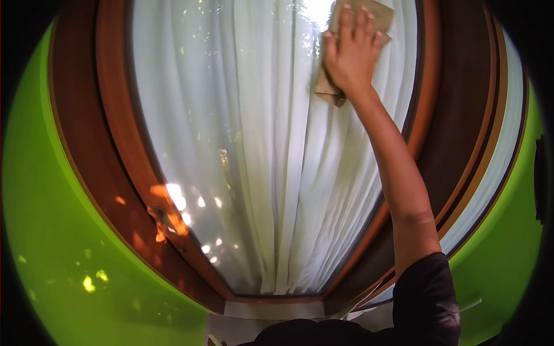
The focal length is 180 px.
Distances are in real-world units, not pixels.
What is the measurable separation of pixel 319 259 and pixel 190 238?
579 mm

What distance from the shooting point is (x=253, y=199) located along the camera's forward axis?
0.501 metres

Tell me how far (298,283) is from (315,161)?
910 mm

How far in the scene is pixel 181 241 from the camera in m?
0.563

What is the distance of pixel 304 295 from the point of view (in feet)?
3.615

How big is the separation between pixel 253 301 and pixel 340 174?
1273 mm

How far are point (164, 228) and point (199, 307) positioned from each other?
938mm

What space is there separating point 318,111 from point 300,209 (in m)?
0.288

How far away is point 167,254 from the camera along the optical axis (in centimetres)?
56.1

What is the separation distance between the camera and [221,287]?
0.937m

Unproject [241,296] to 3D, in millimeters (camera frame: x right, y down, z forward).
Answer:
(-268, 912, 1148)

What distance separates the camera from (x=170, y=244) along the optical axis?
1.932 ft

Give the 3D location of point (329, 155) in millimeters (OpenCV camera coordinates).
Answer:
(121, -55, 387)

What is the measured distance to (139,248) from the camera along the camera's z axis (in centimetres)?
43.1

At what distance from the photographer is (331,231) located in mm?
589

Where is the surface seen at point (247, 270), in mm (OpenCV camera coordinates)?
(-164, 529, 935)

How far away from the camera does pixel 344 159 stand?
1.325 ft
